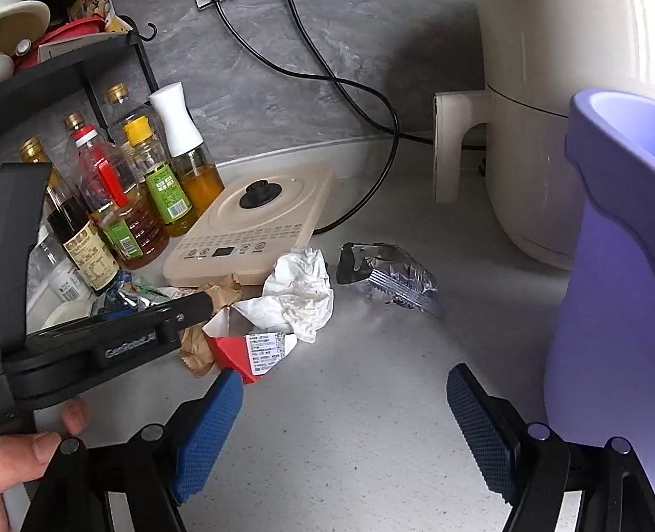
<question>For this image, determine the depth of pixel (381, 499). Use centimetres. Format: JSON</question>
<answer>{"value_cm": 14.0}</answer>
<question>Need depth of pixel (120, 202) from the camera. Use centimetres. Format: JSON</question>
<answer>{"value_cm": 34.9}</answer>
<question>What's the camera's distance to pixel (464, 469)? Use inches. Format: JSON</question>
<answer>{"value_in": 5.5}</answer>
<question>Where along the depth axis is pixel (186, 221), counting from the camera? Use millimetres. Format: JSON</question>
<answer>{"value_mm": 435}</answer>
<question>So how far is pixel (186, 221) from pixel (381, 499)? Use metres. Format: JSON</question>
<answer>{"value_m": 0.424}</answer>
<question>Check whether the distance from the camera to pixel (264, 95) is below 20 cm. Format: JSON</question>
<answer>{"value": false}</answer>
